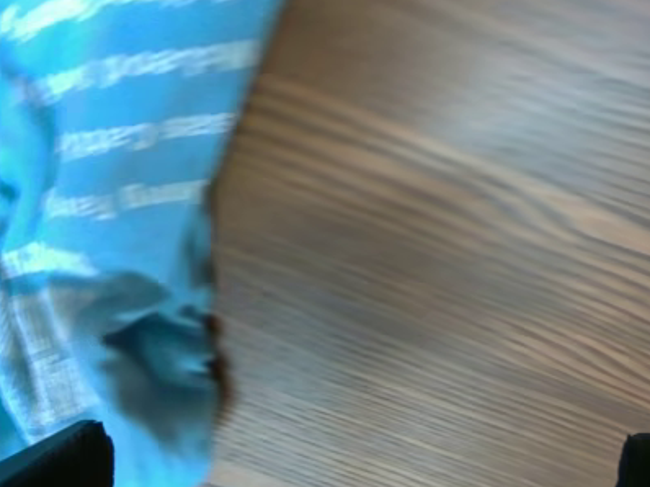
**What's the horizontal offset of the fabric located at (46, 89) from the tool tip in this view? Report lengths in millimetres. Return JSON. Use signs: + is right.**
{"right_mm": -101}

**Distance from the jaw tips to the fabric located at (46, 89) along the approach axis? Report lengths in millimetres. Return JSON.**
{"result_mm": 101}

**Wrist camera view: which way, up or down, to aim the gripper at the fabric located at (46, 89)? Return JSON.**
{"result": "up"}

